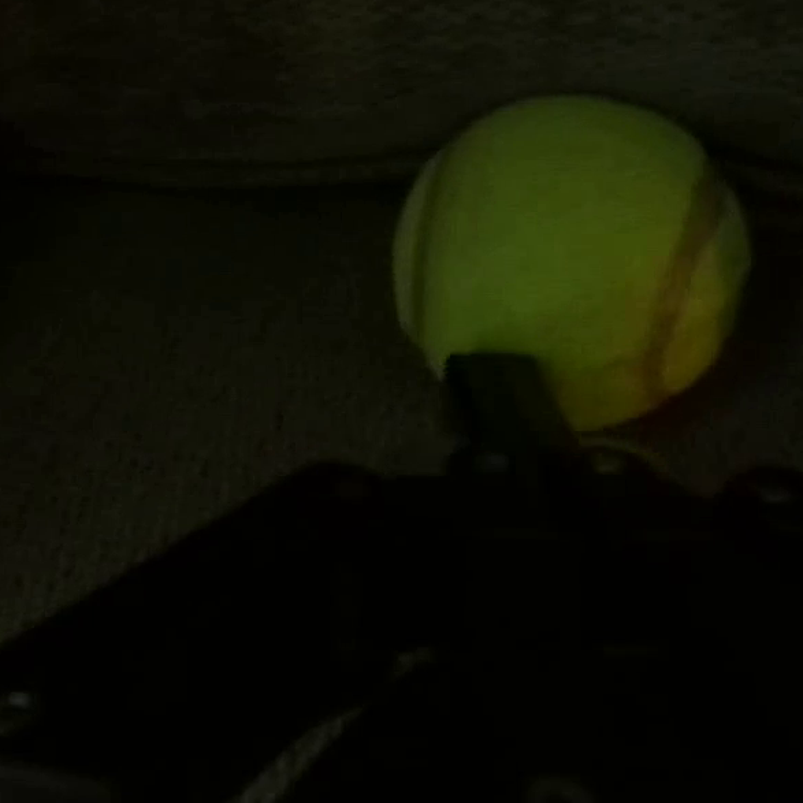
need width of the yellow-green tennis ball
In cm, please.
6
